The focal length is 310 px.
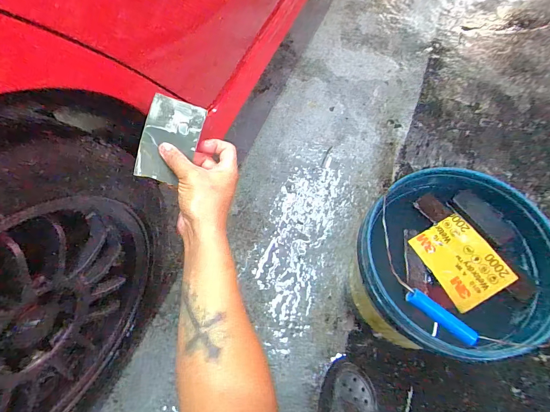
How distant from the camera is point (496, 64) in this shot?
1215 mm

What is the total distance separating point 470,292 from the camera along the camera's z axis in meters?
0.524

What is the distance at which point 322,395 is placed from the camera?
2.238ft

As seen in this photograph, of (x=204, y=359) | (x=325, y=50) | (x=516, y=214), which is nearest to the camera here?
(x=204, y=359)

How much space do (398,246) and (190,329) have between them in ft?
1.219

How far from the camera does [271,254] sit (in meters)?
0.831

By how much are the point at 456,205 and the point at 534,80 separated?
1.036 metres

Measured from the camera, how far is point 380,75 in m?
1.145

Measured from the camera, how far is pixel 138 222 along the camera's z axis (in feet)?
1.932

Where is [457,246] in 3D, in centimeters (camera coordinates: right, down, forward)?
(32.0, 7.1, 54.9)

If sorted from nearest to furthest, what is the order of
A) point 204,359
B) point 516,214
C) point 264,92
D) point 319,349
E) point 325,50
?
point 204,359 → point 516,214 → point 319,349 → point 264,92 → point 325,50

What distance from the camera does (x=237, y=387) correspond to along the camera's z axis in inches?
12.85

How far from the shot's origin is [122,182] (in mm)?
498

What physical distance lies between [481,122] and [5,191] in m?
1.267

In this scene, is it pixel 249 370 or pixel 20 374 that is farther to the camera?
pixel 20 374

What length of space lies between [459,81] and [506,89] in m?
0.164

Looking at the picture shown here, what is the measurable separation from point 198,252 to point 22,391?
39.8 cm

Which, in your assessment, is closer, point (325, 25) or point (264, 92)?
point (264, 92)

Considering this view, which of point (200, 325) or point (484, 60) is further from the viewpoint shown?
point (484, 60)

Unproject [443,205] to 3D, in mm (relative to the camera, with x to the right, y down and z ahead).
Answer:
(312, -1, 577)

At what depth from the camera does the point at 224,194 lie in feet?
1.293

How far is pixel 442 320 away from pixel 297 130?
0.746 metres

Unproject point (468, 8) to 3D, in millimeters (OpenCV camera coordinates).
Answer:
(852, -867, 1370)
